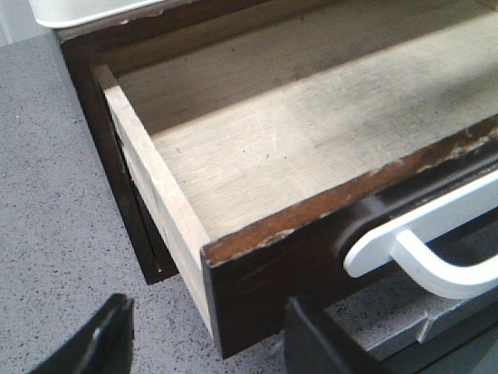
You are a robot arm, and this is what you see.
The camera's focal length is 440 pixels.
What is the drawer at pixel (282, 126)'s position relative to the fingertips, in the tool frame (inches)?

2.0 in right, then 0.6 in up, then 7.4 in forward.

Distance from the end of the fingers to the white handle at pixel (400, 239), please. Report lengths in inches.

Approx. 3.6 in.

